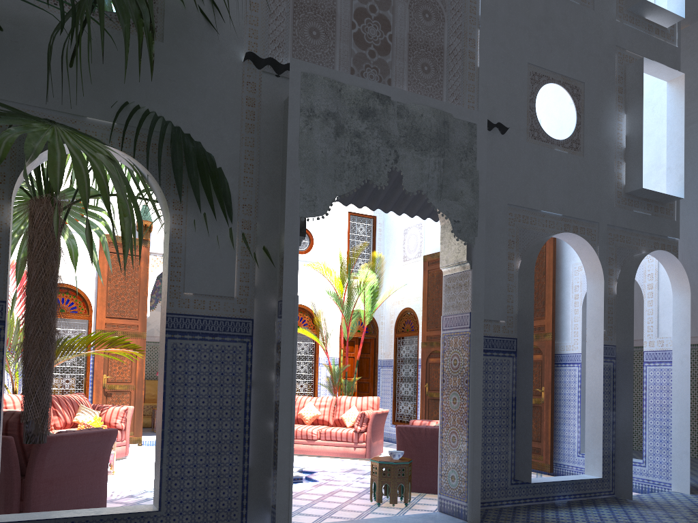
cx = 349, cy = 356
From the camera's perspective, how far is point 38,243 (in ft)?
9.72

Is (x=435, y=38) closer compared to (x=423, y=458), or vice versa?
(x=435, y=38)

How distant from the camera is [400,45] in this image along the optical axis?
3.60 metres

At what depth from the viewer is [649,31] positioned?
467cm

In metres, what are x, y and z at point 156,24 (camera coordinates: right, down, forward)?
(-0.95, -1.64, 2.94)

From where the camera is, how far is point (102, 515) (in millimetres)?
2780

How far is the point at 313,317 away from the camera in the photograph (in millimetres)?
8365

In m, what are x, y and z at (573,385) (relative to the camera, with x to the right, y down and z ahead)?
(2.13, 0.28, 5.65)

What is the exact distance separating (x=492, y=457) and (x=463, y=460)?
48cm

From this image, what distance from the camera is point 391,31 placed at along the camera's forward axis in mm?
3573

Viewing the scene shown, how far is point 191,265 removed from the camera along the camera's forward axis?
2.99 meters

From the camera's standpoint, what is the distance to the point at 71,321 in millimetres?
9044

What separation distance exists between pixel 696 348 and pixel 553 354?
2394 millimetres

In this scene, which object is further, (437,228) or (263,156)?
(437,228)

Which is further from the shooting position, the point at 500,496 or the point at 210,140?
the point at 500,496

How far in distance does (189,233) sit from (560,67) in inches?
116

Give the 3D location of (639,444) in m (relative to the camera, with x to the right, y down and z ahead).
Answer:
(3.68, 1.12, 7.56)

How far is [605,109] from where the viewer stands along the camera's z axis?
14.5 ft

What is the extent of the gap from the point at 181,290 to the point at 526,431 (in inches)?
91.3

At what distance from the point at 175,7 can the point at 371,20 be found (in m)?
1.16

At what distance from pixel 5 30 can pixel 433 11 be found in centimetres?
241

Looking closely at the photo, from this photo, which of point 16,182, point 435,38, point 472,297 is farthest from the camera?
point 435,38

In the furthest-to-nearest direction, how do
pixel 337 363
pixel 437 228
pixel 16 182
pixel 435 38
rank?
pixel 337 363
pixel 437 228
pixel 435 38
pixel 16 182
